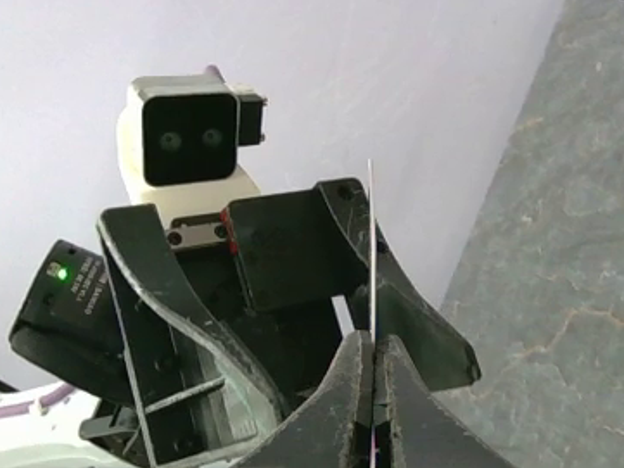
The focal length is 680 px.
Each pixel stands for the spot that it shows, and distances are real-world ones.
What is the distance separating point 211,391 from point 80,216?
0.596 m

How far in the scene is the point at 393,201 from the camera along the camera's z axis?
81.1 cm

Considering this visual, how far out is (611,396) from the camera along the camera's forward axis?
402 millimetres

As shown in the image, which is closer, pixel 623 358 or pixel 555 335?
pixel 623 358

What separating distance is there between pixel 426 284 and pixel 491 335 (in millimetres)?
230

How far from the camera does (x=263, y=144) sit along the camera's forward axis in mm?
789

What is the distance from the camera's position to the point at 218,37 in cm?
76.7

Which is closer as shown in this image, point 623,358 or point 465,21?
point 623,358

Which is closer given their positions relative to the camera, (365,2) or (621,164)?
(621,164)

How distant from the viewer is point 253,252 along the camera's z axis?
0.285m

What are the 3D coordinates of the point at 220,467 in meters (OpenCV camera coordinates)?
(-0.030, 0.077, 0.224)

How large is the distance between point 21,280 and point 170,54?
29.8 cm

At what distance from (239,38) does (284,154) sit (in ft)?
0.442

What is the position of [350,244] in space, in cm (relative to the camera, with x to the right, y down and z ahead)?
(1.6, 0.4, 28.1)

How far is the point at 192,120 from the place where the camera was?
0.968 feet

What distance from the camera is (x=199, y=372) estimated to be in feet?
0.776

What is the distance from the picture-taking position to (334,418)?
9.6 cm
